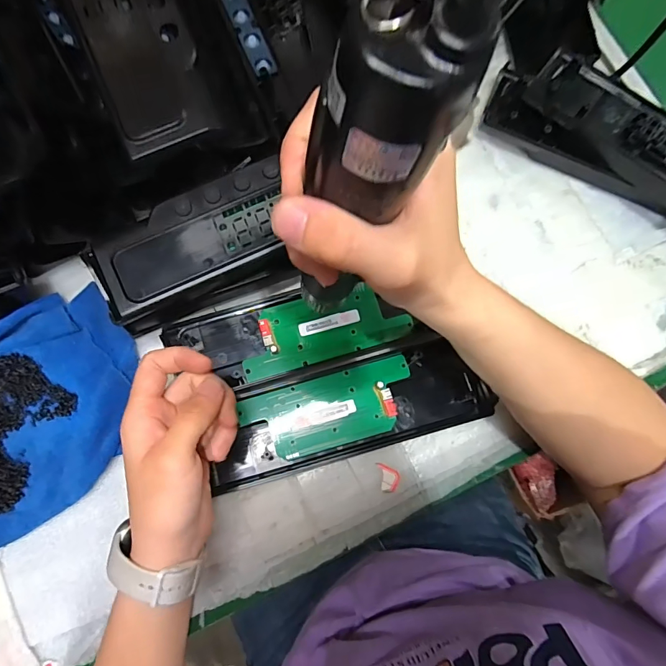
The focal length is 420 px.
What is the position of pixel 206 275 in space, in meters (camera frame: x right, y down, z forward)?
(-0.088, -0.037, 0.288)

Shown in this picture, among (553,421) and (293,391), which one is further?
(293,391)

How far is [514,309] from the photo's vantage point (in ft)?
0.806

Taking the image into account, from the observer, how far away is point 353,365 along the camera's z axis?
33.7cm

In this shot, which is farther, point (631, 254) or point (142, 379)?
point (631, 254)

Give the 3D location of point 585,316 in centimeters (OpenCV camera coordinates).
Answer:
(20.5, -0.9, 38.0)

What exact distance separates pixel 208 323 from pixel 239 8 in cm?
23.4

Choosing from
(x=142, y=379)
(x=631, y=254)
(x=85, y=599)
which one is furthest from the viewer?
(x=631, y=254)

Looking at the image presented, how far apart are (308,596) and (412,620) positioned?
0.649ft

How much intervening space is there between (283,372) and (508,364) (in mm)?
159

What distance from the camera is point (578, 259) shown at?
0.388m

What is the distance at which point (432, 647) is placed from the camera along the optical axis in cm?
26.4

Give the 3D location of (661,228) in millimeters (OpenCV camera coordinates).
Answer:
(279, -84, 413)

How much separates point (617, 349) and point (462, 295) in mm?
230

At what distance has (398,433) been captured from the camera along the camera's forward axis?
0.327 meters

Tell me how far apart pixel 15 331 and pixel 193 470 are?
204 millimetres

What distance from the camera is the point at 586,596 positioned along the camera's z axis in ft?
0.957

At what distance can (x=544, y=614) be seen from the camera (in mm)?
260

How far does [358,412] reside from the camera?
326 mm

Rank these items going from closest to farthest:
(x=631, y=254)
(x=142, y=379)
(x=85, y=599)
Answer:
(x=142, y=379) < (x=85, y=599) < (x=631, y=254)

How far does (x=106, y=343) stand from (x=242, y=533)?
0.184 metres

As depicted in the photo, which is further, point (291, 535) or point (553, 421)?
point (291, 535)

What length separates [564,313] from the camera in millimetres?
383
